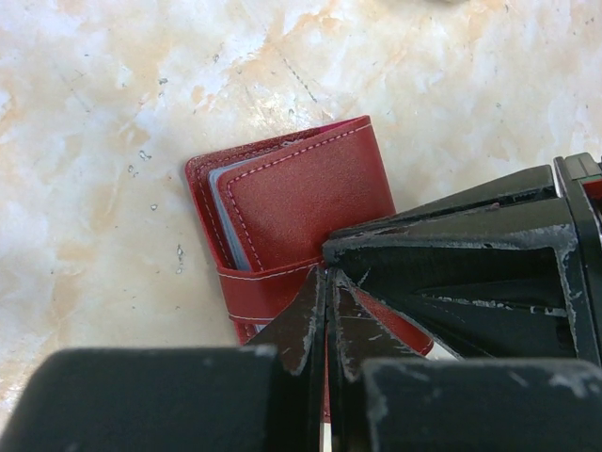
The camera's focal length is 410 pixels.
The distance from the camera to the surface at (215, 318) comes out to 16.8 cm.
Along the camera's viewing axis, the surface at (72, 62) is 14.3 cm out.
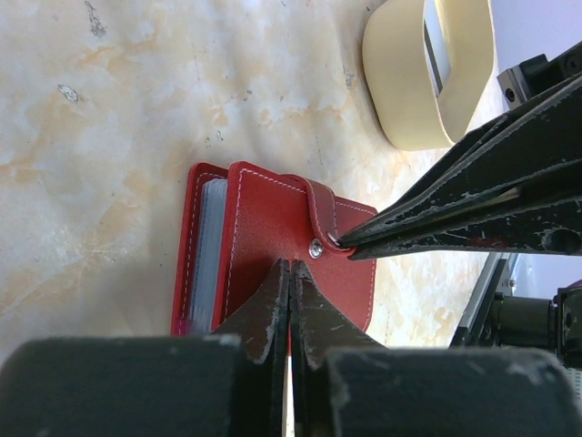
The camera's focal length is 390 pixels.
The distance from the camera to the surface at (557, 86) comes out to 11.8 cm.
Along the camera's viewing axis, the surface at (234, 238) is 13.2 cm out.
